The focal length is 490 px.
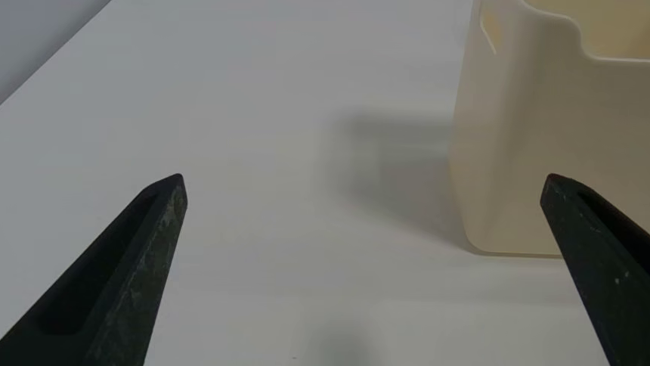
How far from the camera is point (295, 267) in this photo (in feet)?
0.918

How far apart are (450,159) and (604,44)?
0.125 m

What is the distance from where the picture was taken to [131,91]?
0.427 metres

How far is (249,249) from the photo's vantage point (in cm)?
29.0

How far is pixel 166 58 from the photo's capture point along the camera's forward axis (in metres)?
0.474

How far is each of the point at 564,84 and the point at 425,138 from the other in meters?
0.162

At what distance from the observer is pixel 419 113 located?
1.321 feet

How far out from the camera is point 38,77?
0.445 metres

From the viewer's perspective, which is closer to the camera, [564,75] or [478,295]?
[564,75]

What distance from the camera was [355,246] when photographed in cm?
29.2

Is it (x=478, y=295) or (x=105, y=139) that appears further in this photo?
(x=105, y=139)

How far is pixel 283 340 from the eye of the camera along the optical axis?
9.60 inches

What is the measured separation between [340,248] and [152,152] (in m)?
0.166

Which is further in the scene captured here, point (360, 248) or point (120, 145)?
point (120, 145)

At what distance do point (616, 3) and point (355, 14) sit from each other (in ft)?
0.966

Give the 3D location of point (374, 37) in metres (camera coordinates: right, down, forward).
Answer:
(0.051, -0.150, 0.511)

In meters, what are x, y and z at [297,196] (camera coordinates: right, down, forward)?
(-0.018, 0.009, 0.326)

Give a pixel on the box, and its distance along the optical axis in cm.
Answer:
(611, 113), 22.2 cm
